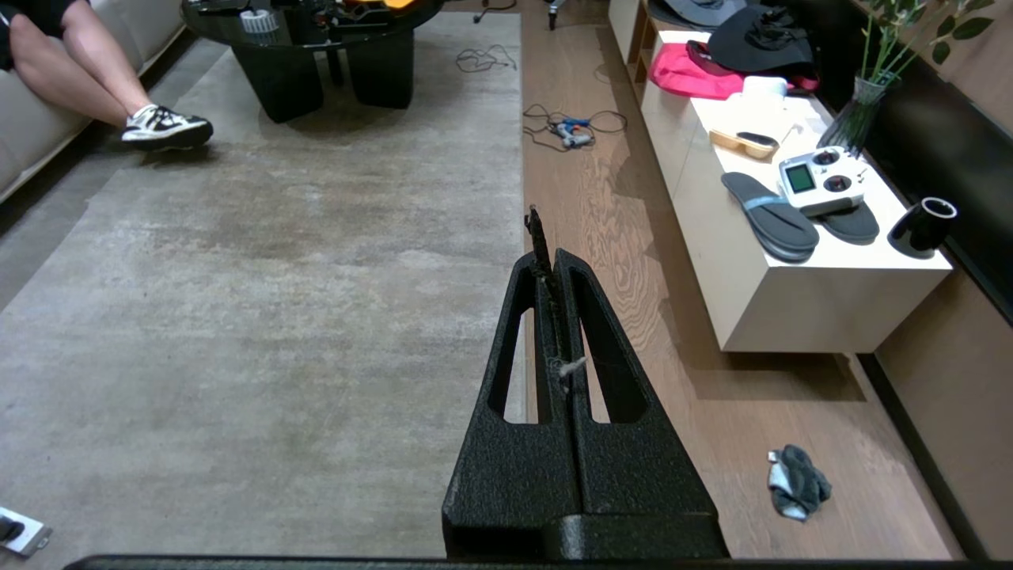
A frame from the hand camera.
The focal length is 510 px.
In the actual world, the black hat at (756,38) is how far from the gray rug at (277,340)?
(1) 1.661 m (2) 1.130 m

(1)

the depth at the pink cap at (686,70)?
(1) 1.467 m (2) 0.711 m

(1)

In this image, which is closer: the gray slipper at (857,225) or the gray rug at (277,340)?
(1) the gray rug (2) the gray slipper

(2)

